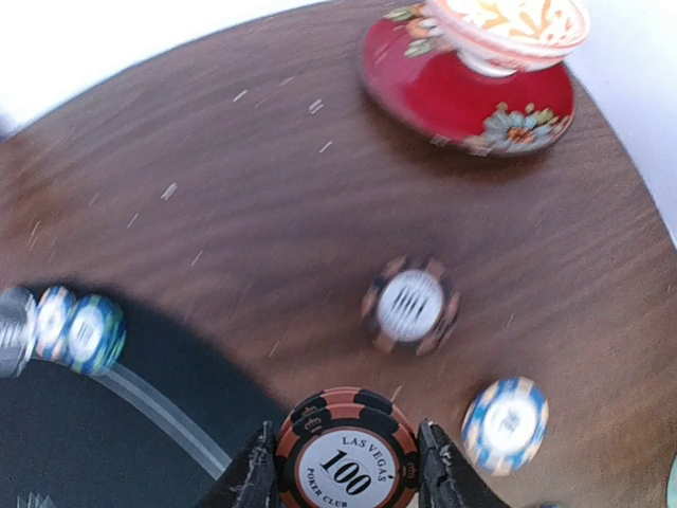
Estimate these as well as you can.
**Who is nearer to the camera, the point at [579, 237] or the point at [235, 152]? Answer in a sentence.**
The point at [579, 237] is the nearer one.

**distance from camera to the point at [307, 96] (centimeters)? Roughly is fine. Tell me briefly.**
Around 23 centimeters.

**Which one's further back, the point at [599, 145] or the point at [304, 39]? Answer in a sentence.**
It's the point at [304, 39].

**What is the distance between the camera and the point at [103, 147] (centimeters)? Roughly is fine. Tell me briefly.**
Roughly 24 centimeters from the viewpoint.

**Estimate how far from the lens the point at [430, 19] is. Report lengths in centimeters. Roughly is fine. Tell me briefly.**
24 centimeters, roughly.

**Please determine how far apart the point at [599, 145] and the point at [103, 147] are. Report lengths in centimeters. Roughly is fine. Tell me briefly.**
38 centimeters

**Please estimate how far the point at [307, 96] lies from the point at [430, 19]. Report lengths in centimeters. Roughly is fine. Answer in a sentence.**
I'd say 12 centimeters.

